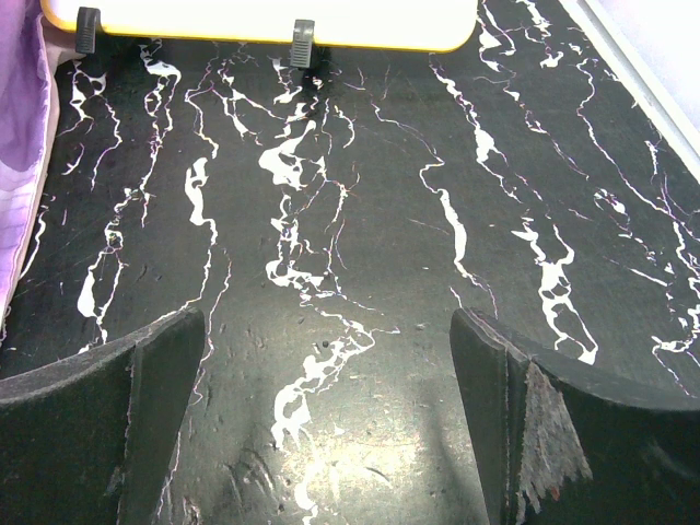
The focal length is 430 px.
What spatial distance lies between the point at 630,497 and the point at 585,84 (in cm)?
30.3

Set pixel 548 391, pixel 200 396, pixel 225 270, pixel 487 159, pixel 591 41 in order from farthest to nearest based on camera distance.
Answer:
pixel 591 41
pixel 487 159
pixel 225 270
pixel 200 396
pixel 548 391

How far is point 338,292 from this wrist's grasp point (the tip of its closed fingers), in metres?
0.068

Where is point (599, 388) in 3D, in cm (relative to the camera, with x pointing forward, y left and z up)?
(7.4, -4.3, -2.1)

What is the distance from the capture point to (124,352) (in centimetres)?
9.7

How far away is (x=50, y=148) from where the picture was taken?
0.276 metres

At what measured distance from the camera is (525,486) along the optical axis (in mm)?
91

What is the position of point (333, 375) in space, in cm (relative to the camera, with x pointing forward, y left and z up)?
(19.6, 0.8, -5.0)

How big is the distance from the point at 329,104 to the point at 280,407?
199mm

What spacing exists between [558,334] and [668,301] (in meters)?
0.060

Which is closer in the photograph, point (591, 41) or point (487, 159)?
point (487, 159)

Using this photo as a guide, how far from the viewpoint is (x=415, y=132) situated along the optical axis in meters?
0.273

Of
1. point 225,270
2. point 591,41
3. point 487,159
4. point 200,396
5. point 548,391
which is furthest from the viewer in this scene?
point 591,41

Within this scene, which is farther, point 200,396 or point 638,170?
point 638,170

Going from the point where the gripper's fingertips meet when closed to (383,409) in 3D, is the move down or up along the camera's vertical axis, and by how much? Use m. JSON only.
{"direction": "down", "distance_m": 0.046}

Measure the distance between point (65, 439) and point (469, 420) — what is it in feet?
0.340

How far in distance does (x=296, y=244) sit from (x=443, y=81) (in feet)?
0.533

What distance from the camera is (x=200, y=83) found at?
12.06 inches

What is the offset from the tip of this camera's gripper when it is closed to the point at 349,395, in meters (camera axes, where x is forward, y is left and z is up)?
(0.042, -0.007, -0.041)

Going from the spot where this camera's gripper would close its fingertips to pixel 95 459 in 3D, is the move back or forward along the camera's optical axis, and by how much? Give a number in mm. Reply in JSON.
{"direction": "back", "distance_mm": 66}

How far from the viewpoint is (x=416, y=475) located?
17.4 centimetres

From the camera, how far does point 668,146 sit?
0.855 feet

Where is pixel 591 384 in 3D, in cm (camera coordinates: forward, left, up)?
(7.8, -4.4, -2.2)

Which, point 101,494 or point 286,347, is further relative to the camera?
point 286,347

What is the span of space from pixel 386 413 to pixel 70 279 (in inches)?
7.06

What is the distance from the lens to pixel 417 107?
285 mm

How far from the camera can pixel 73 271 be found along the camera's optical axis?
0.230 metres
